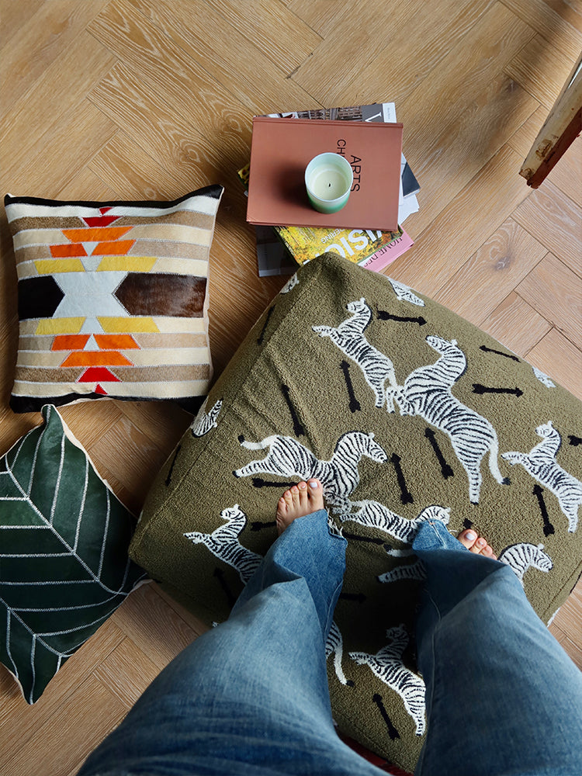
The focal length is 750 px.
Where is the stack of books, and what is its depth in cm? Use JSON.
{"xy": [328, 236], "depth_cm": 157.2}
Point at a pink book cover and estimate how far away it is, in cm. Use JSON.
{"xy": [301, 147], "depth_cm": 156.2}
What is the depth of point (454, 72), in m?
1.676
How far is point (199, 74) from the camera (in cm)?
169.9
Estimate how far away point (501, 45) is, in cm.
167.0
